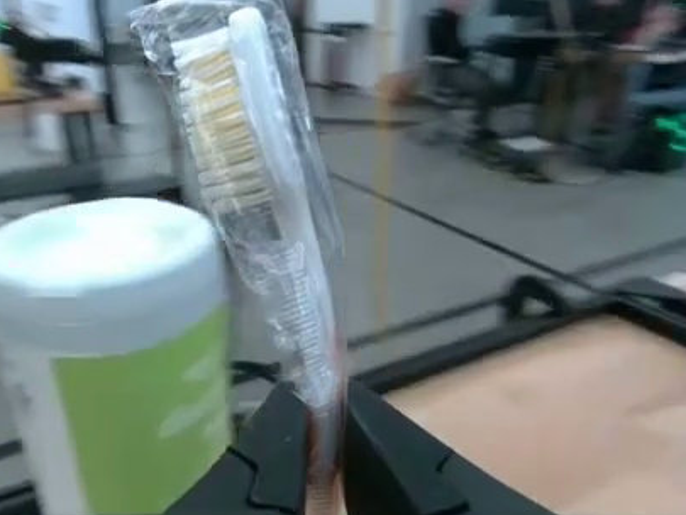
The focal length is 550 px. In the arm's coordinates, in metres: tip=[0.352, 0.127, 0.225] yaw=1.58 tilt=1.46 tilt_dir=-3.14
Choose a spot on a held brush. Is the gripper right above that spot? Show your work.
Held brush: pixel (293, 200)
Where the gripper would land: (320, 402)
Offset right in the image ≈ -0.008 m
Offset up in the image ≈ -0.004 m
Image right, in the arm's axes = (cos(yaw), sin(yaw)) = (cos(1.58), sin(1.58)) = (-0.009, 1.000)
Image up, in the arm's axes = (-sin(yaw), cos(yaw)) = (-1.000, -0.009)
Move = offset right × image right + offset up × image up = -0.008 × (-0.009, 1.000) + (-0.004) × (-1.000, -0.009) = (0.004, -0.008) m
Goal = tip + move = (0.352, 0.127) + (0.004, -0.008) = (0.356, 0.119) m
Distance to move = √(0.004² + (-0.008)²) = 0.009 m
Lined up (within 0.02 m)? 0.009 < 0.02, so yes
